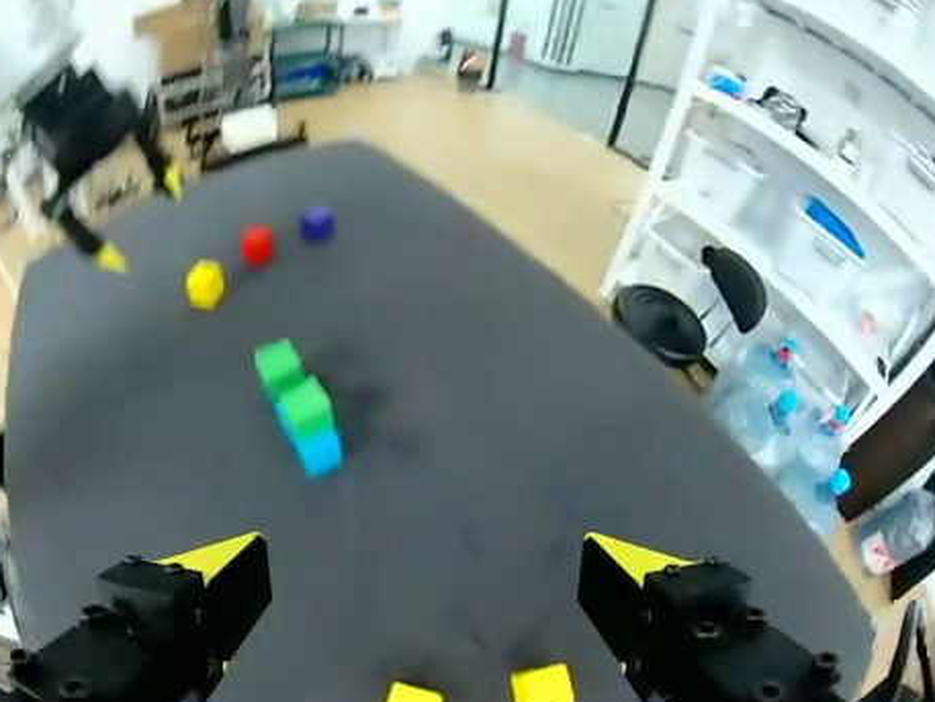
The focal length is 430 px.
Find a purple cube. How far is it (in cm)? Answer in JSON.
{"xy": [316, 220], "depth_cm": 49.6}
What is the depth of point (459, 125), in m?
2.779
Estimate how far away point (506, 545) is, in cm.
31.0
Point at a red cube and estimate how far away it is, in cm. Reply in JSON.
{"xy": [256, 240], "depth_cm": 46.0}
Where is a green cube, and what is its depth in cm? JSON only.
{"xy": [307, 408], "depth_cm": 29.8}
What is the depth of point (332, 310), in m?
0.442
